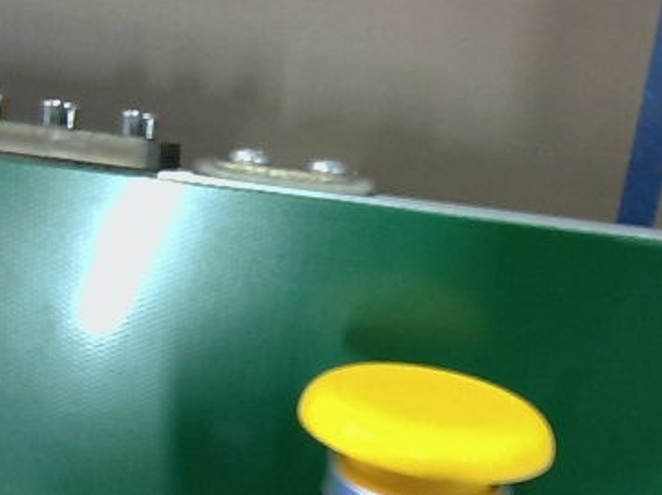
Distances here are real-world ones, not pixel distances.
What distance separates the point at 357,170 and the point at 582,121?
59 millimetres

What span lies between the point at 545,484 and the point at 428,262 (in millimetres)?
50

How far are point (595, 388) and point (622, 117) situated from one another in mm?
91

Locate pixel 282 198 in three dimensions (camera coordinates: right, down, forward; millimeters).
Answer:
(-9, -9, 155)

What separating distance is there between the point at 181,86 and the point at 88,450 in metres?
0.101

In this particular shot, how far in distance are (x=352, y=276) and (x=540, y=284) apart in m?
0.035

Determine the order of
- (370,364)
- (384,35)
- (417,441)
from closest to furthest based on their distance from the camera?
(417,441)
(370,364)
(384,35)

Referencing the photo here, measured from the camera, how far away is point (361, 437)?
134mm

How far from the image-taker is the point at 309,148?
223mm

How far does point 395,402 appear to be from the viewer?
14.0 centimetres

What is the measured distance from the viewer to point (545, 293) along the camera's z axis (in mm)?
157

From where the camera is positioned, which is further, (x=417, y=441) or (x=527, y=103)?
(x=527, y=103)

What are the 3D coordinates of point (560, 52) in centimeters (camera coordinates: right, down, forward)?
(5.8, -5.0, 22.1)

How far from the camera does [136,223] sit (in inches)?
6.09

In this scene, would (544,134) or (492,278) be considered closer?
(492,278)

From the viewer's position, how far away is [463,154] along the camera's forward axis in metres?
0.224

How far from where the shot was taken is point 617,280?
157 mm

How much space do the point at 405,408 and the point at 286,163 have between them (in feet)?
0.331

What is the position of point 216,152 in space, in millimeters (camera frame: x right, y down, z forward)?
(-30, -25, 223)

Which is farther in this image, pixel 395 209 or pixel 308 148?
pixel 308 148

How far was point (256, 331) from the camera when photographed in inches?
6.21

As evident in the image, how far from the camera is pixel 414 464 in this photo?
13.0cm

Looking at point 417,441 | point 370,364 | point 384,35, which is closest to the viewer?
point 417,441
